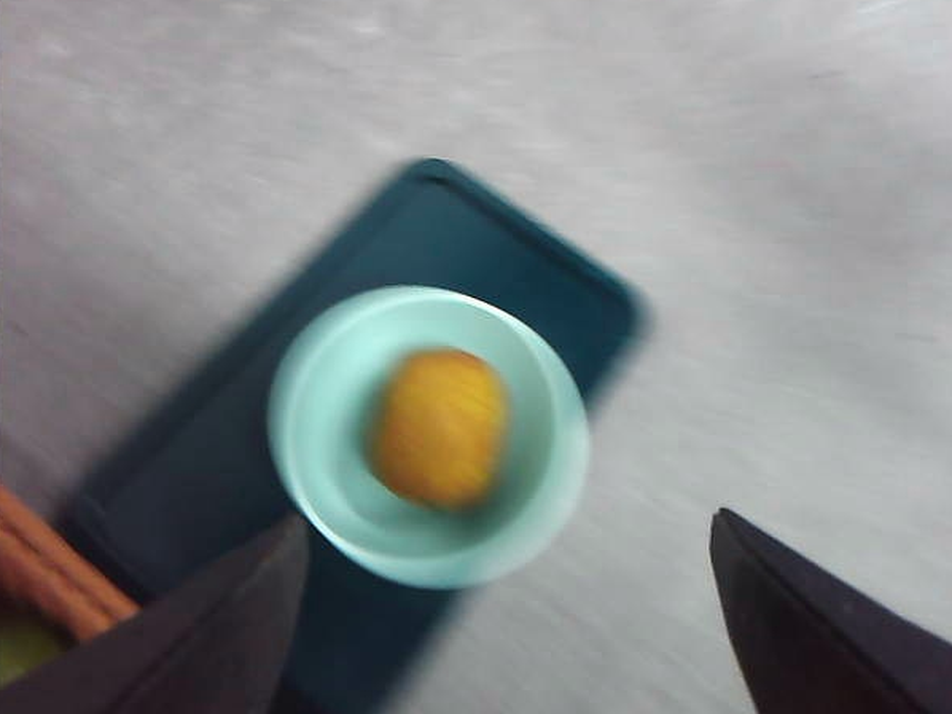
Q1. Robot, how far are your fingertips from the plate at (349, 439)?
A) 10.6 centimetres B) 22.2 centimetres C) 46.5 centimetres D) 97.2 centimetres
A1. B

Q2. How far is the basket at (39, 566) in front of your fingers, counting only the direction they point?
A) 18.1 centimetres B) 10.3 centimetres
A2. B

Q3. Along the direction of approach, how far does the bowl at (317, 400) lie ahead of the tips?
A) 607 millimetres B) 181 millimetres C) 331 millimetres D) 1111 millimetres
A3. B

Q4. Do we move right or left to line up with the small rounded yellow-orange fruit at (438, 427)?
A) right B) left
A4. B

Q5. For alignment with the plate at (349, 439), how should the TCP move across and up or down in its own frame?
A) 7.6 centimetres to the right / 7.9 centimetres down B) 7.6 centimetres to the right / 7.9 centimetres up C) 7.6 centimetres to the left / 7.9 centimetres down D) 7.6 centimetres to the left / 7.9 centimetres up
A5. C

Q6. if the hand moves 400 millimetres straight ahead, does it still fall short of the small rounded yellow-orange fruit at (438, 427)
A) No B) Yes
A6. A

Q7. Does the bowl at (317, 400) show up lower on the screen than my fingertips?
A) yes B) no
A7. B

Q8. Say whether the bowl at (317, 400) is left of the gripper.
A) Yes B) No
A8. A

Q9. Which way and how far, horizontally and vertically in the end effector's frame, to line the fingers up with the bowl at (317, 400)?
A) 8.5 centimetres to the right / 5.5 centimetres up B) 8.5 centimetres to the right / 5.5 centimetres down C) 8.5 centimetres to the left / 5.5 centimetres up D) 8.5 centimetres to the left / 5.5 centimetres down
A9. D

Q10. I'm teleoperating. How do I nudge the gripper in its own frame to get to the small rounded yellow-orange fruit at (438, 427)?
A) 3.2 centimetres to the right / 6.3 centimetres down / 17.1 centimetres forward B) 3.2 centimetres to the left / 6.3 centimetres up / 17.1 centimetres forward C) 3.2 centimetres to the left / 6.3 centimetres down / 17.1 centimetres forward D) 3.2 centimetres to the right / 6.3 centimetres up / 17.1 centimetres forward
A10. C

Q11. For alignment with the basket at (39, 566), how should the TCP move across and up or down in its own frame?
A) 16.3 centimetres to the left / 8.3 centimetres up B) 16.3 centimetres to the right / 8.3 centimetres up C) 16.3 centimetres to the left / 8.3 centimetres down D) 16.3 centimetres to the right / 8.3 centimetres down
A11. C

